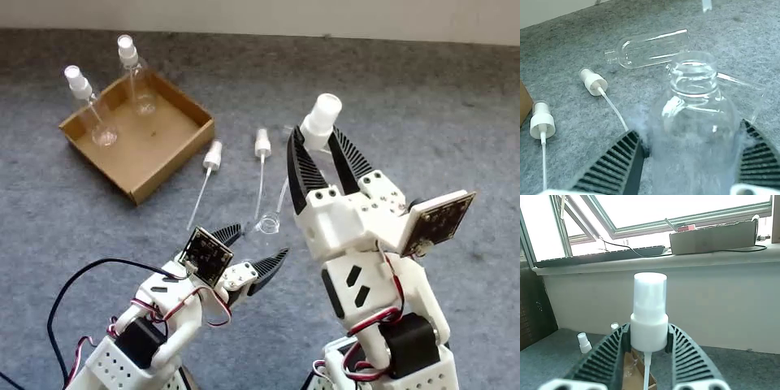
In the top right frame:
| farther one between the surface at (x=520, y=5) and the surface at (x=599, y=130) | The surface at (x=520, y=5). |
| farther target (the surface at (x=620, y=54), the surface at (x=625, y=147)) | The surface at (x=620, y=54). |
| the surface at (x=598, y=128) distance from lens | 25 cm. |
| camera range to the surface at (x=576, y=48) | 36 cm. |
| the surface at (x=754, y=51) distance from viewpoint | 32 cm. |
| the surface at (x=754, y=51) → the surface at (x=625, y=147) length | 27 cm. |
| distance from the surface at (x=576, y=48) to the surface at (x=620, y=54) | 10 cm. |
